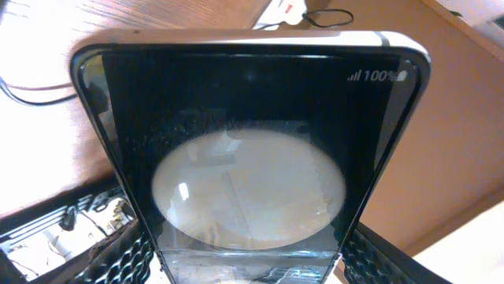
the phone fingertip range (centimeters)	5.1
